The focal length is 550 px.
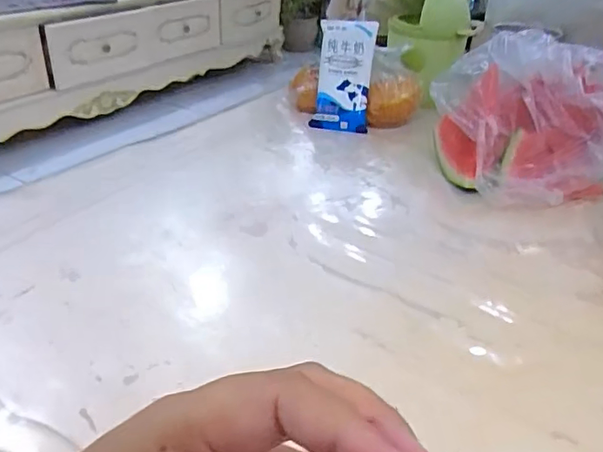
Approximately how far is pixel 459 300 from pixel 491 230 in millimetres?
145

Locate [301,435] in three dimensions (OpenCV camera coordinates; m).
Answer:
(0.000, 0.058, 0.150)

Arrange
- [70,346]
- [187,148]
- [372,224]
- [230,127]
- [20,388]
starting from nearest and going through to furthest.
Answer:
[20,388]
[70,346]
[372,224]
[187,148]
[230,127]

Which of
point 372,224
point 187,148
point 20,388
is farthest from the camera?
point 187,148

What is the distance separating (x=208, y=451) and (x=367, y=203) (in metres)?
0.496

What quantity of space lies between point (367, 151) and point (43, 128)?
59.71 inches

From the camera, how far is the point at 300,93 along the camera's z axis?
2.903 ft

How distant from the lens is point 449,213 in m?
0.634

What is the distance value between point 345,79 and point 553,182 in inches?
13.72

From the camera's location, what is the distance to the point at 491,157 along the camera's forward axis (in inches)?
24.38

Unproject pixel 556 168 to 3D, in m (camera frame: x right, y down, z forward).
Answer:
(0.296, -0.067, 0.635)

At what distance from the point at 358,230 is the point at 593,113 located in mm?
302

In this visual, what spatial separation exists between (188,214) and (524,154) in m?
0.388

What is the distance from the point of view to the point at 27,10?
68.03 inches

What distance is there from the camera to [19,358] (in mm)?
406

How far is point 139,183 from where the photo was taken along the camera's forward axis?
0.654 m

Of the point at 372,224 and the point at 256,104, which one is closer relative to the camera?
the point at 372,224

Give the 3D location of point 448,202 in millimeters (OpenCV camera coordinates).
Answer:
(177, -28, 657)

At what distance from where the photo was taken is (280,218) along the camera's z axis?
604mm

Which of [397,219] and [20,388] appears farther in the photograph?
[397,219]

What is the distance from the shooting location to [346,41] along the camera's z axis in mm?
849

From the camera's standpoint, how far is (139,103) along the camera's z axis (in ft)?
7.329

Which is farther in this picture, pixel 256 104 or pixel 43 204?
pixel 256 104
